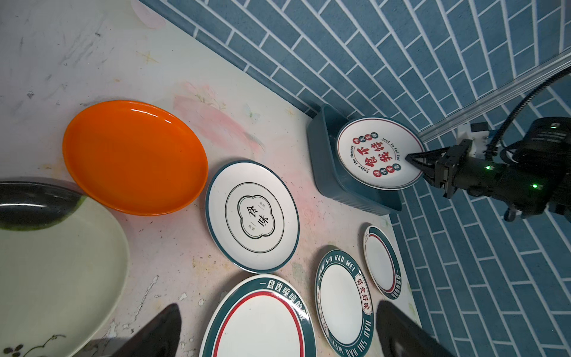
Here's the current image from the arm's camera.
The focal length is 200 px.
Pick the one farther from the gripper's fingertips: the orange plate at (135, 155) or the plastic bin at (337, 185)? The plastic bin.
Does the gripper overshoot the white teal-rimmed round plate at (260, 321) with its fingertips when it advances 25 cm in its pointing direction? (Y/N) Y.
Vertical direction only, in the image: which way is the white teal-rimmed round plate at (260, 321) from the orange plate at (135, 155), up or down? Down.
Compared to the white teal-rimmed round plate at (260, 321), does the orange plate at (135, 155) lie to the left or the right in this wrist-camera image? Left.
